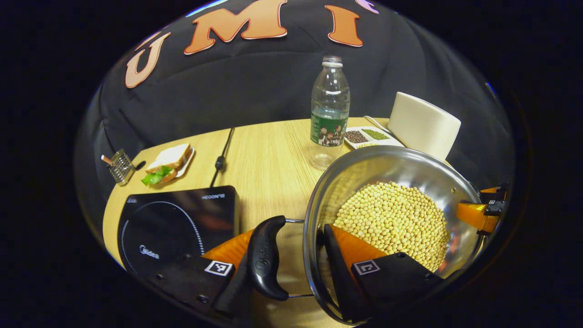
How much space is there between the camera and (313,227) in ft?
0.329

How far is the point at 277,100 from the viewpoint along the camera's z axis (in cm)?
43.6

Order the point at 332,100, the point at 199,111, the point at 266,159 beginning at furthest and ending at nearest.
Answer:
the point at 199,111
the point at 266,159
the point at 332,100

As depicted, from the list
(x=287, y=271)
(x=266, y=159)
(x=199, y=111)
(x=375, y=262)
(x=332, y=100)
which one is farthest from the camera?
(x=199, y=111)

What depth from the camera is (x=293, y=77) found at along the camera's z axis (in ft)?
1.249

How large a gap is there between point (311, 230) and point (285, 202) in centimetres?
11.0

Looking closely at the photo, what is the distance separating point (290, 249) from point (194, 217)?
0.124 m

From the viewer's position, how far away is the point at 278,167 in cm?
27.0

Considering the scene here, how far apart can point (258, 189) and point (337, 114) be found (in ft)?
0.576

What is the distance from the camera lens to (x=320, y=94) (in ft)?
0.571

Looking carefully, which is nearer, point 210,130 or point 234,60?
point 234,60

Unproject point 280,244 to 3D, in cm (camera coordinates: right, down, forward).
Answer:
(-1.3, 11.0, 15.2)

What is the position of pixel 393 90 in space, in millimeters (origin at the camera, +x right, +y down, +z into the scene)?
(415, -342, 404)

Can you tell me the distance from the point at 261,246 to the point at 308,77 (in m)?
0.492

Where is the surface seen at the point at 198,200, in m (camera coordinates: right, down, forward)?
(-0.119, 0.052, 0.155)

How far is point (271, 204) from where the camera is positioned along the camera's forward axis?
0.659 ft

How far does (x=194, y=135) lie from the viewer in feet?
1.492

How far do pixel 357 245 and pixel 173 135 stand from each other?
66.2 cm

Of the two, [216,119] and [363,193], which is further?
[216,119]

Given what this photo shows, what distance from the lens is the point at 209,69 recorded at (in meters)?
0.300

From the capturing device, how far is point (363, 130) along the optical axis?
381 millimetres

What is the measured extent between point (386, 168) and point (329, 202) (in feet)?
0.351

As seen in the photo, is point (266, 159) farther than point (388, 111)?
No
